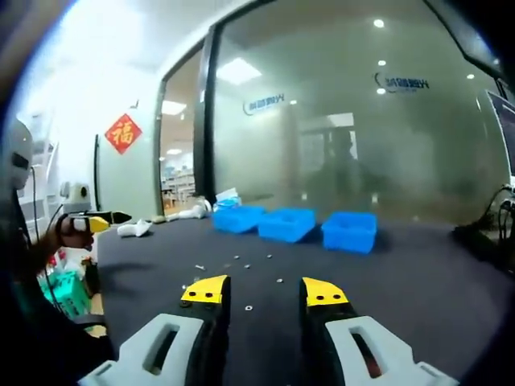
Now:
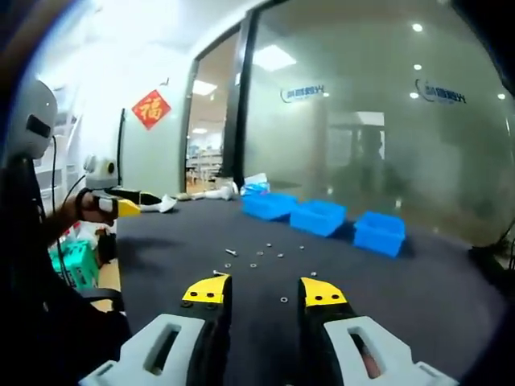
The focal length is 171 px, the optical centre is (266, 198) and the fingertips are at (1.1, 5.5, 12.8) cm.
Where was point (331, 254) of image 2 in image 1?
[299, 259]
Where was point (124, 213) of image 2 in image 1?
[95, 230]
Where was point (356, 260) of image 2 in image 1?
[326, 263]
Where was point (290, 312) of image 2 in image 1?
[255, 319]
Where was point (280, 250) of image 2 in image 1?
[247, 261]
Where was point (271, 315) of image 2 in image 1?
[236, 323]
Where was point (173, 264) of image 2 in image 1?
[148, 285]
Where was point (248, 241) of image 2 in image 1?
[217, 256]
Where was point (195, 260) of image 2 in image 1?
[168, 280]
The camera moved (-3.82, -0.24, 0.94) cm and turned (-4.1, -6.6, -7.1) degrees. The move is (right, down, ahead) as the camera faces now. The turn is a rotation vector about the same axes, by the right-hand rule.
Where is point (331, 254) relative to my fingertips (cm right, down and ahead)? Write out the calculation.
Same point in image 1: (299, 259)
Lens distortion: too large to triangulate
Depth ≈ 30.6 cm
Right of the camera ≈ 12.8 cm
Down from the camera ≈ 11.1 cm
From the fingertips = (right, down, depth) - fingertips = (12.8, 11.1, 30.6) - (1.1, 5.5, 12.8) = (11.7, 5.6, 17.8) cm
Would closing now pinch that exact spot? no
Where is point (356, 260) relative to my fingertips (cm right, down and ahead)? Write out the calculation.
Same point in image 1: (326, 263)
Lens distortion: too large to triangulate
Depth ≈ 27.5 cm
Right of the camera ≈ 17.2 cm
Down from the camera ≈ 11.9 cm
From the fingertips = (right, down, depth) - fingertips = (17.2, 11.9, 27.5) - (1.1, 5.5, 12.8) = (16.1, 6.4, 14.7) cm
Would closing now pinch that exact spot? no
